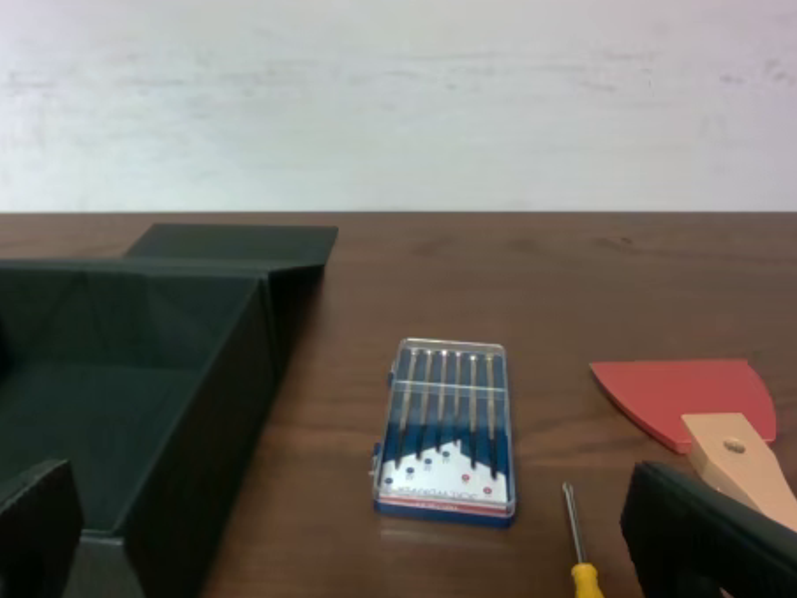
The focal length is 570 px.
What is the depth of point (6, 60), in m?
0.555
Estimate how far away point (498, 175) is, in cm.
56.9
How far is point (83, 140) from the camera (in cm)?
58.8
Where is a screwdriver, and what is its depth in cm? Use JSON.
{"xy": [586, 572], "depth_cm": 24.5}
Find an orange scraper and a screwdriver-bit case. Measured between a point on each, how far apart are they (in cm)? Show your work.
Orange scraper: pixel (699, 401), depth ≈ 32.8 cm
Screwdriver-bit case: pixel (445, 450), depth ≈ 31.3 cm
Gap in the image plane ≈ 15.1 cm
Depth gap = 32.8 − 31.3 = 1.5 cm
Total distance = √(gap in the image plane² + depth gap²) = √(15.1² + 1.5²) = 15.2 cm
